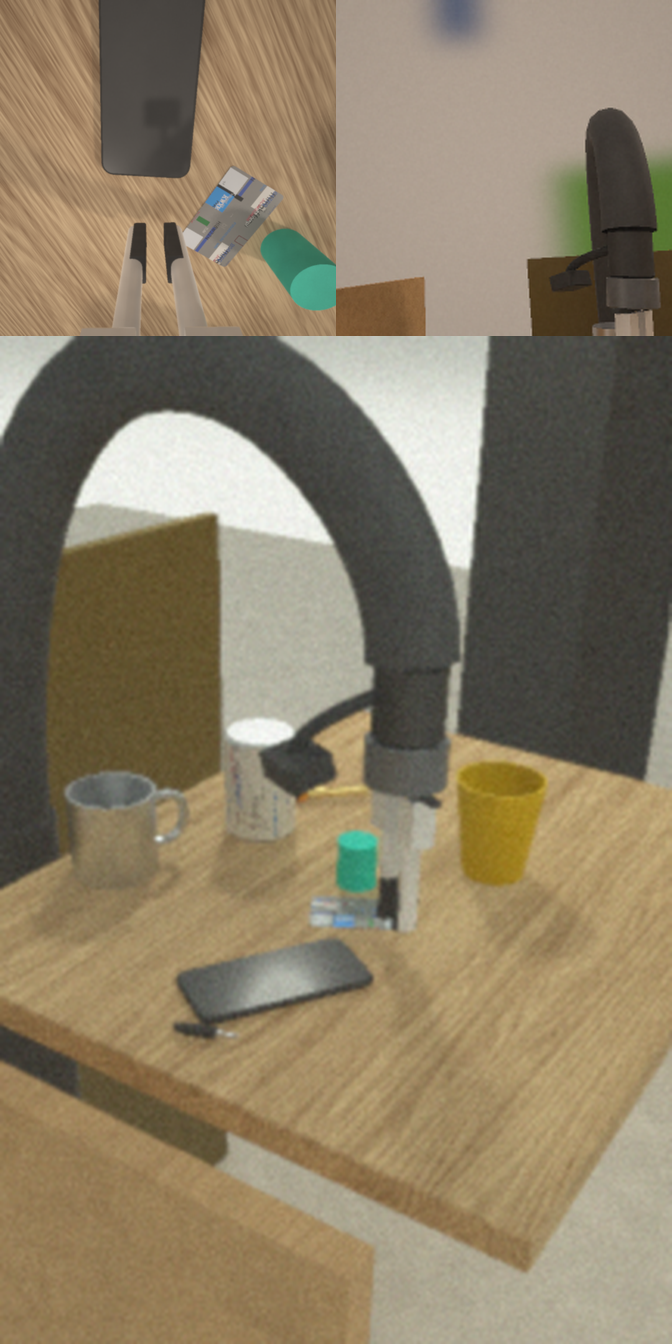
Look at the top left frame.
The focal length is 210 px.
(1) Determine the distance from the cylinder seen at <304, 270> to the spot at pixel <96, 152>. I need it in centimeters. Roughly is fine. Number only.
Solution: 18
(2) Please identify which of the cylinder seen at <304, 270> and the spot at pixel <281, 152> is nearest the camera.
Solution: cylinder seen at <304, 270>
(3) Figure out whether the spot at pixel <135, 9> or the card seen at <230, 216> is nearer the camera.
Solution: spot at pixel <135, 9>
(4) What's the distance to the phone seen at <148, 85> from the camera position? I need it in centimeters. Roughly is fine. Number only.
Solution: 16
(5) how far away is the spot at pixel <190, 332> from the camera in this shot
I need it in centimeters. Roughly is fine. Number only.
Solution: 9
(6) Report the depth value at the spot at pixel <216, 25>. I need it in centimeters. Roughly is fine. Number only.
Solution: 16
(7) Straight-line distance, the phone seen at <148, 85> to the card seen at <230, 216>? I need it in centimeters. Roughly is fine. Number only.
Solution: 13
